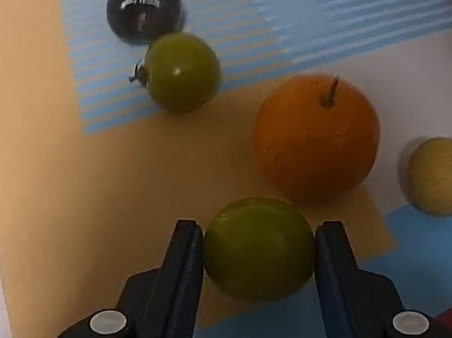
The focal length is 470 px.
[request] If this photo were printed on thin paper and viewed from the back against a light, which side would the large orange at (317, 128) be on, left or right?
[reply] Left
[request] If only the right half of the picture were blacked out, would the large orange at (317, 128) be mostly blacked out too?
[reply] Yes
